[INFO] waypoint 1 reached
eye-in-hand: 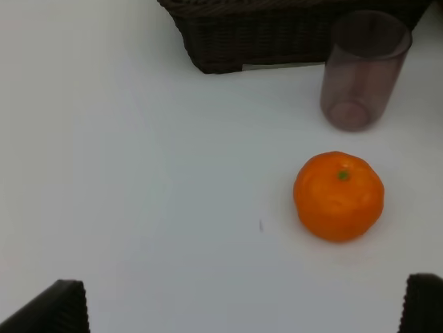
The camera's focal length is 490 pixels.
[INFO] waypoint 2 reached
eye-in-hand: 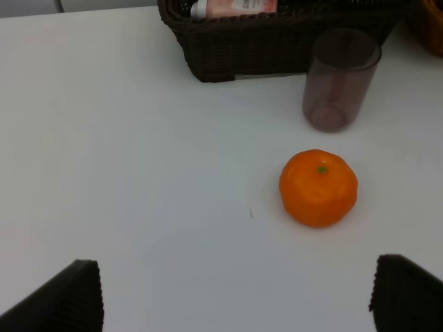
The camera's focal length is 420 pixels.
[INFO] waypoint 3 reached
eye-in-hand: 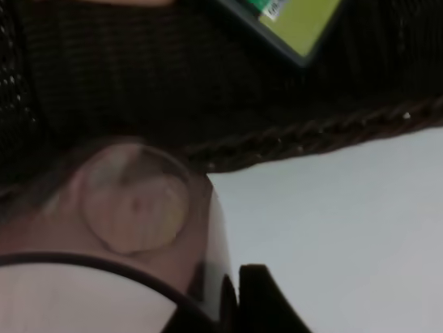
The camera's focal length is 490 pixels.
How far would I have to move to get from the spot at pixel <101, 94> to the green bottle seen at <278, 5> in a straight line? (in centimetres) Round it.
15 centimetres

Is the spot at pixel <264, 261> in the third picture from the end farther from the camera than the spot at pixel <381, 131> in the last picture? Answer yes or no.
yes

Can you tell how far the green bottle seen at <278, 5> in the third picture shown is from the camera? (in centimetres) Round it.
28 centimetres

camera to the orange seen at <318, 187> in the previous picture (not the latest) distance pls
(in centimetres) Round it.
39 centimetres

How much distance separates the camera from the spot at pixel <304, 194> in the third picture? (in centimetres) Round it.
36 centimetres

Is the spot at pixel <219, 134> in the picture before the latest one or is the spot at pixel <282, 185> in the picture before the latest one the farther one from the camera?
the spot at pixel <219, 134> in the picture before the latest one

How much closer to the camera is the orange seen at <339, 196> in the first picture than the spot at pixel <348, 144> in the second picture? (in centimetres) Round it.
10 centimetres

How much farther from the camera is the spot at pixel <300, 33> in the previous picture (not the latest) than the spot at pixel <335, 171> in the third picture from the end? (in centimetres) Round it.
9 centimetres

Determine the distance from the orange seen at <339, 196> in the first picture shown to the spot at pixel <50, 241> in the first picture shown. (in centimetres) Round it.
25 centimetres

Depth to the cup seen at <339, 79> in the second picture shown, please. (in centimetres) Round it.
43 centimetres

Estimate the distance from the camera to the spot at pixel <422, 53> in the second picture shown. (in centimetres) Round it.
58 centimetres

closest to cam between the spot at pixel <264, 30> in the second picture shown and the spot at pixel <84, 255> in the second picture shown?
the spot at pixel <84, 255> in the second picture shown

